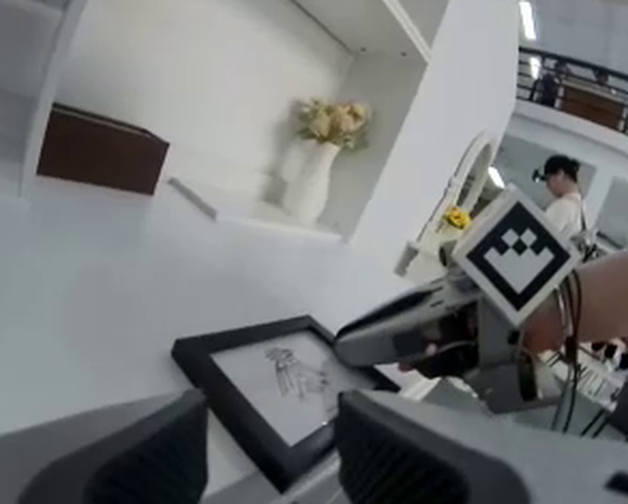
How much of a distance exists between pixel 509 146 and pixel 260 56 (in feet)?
15.068

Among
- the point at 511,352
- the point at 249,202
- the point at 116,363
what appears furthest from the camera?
the point at 249,202

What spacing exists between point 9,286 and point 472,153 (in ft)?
6.957

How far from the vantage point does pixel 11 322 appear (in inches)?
5.81

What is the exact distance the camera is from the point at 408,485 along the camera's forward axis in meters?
0.079

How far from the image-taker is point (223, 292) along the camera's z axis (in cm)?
31.9

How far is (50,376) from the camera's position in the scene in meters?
0.136

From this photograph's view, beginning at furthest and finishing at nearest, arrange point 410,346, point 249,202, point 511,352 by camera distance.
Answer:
point 249,202, point 410,346, point 511,352

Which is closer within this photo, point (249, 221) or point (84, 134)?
point (84, 134)

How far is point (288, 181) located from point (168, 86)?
0.436 meters

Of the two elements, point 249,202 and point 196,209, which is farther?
point 249,202

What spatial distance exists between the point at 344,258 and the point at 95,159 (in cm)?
49.4

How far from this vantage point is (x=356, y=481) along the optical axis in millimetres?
103

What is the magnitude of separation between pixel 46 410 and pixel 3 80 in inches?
21.80

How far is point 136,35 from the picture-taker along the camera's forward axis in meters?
0.456

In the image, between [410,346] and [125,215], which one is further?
[125,215]

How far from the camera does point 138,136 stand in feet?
1.422

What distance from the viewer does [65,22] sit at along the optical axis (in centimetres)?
22.8

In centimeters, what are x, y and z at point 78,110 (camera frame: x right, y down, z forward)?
(-40.0, -24.1, 43.9)

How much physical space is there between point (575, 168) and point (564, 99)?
3.016 m

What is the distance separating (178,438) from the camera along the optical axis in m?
0.089

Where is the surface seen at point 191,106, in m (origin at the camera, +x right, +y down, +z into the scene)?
(-0.251, -0.304, 0.604)

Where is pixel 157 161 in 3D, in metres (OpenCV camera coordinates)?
(-0.254, -0.146, 0.478)
